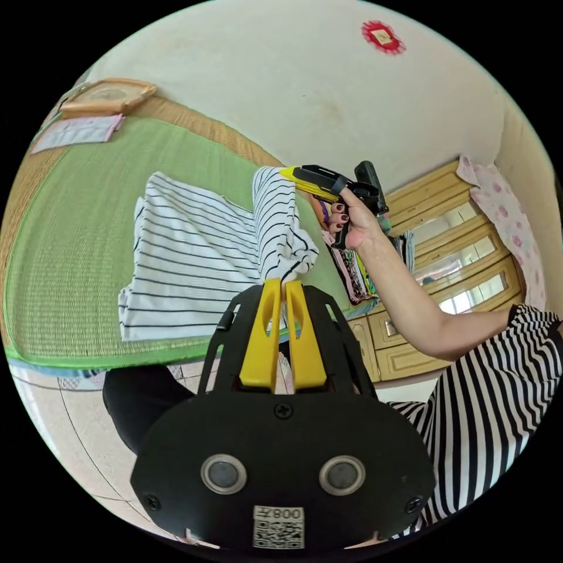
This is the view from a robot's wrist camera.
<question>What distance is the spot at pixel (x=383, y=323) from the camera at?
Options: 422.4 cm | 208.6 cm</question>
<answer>208.6 cm</answer>
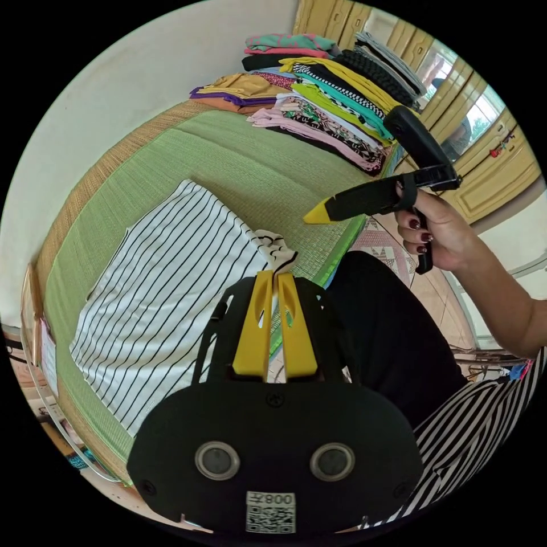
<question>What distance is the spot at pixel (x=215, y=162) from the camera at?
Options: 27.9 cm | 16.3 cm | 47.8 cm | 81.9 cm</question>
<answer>47.8 cm</answer>
